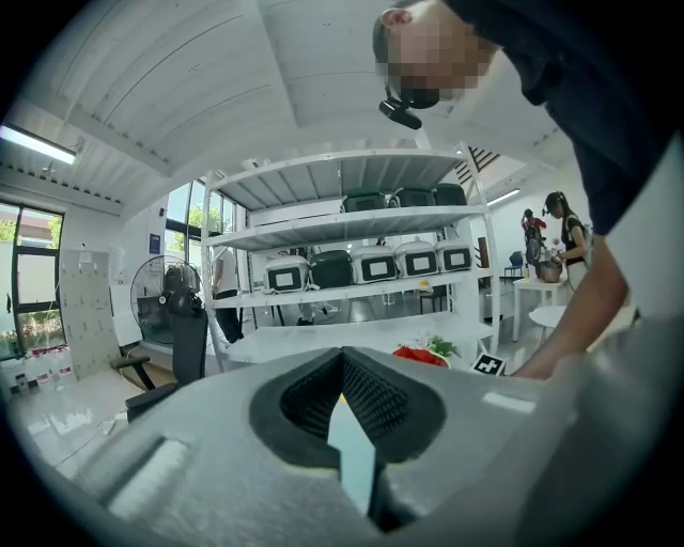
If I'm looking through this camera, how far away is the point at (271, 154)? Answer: 151.3 centimetres.
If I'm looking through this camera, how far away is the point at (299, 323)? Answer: 257.6 centimetres.
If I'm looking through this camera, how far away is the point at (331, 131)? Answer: 142.5 centimetres.
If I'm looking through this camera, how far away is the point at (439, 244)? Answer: 102.3 centimetres.
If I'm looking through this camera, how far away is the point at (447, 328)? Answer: 102.7 centimetres.
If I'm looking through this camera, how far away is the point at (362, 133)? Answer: 143.7 centimetres.
